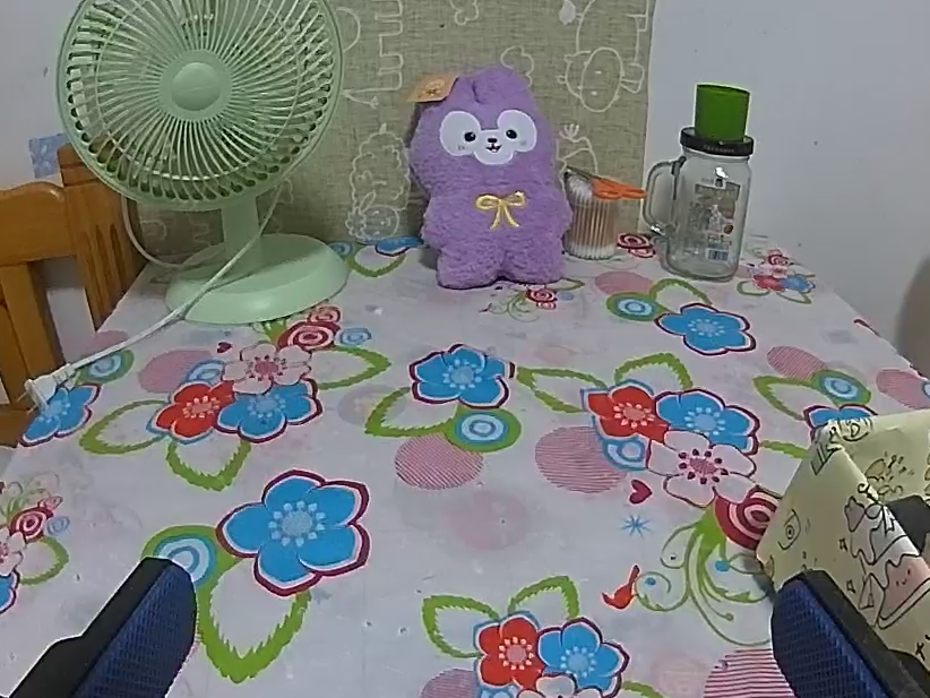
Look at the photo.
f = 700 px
Would turning the camera to the right make the green lid drift toward the edge of the frame? no
With sorted(objs, key=lambda o: -o.x), would the green lid appear before or after a detection at the image's centre column? before
For someone standing in front of the camera and facing it, is the green desk fan to their right or left? right
Reading the image from right to left, which do you come to first, the purple plush toy or the green desk fan? the purple plush toy
